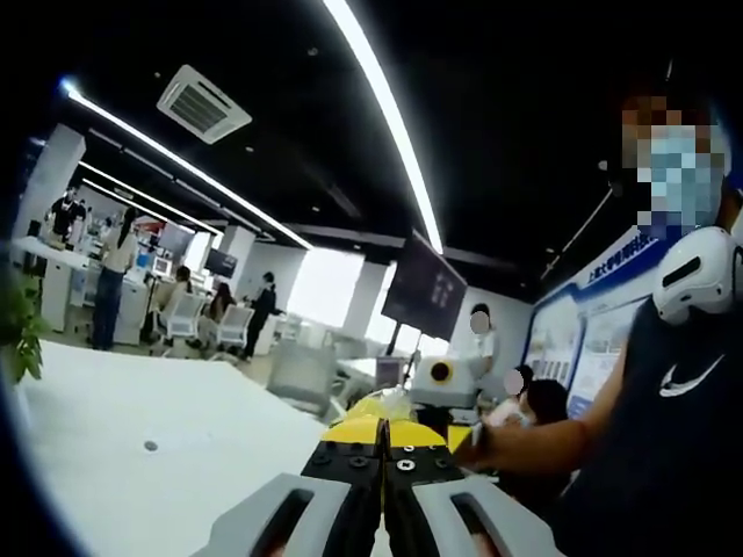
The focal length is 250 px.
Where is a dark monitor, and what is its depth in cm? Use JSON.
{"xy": [426, 290], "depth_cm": 103.8}
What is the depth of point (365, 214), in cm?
382.4
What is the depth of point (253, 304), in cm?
328.0
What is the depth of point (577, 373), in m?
1.679
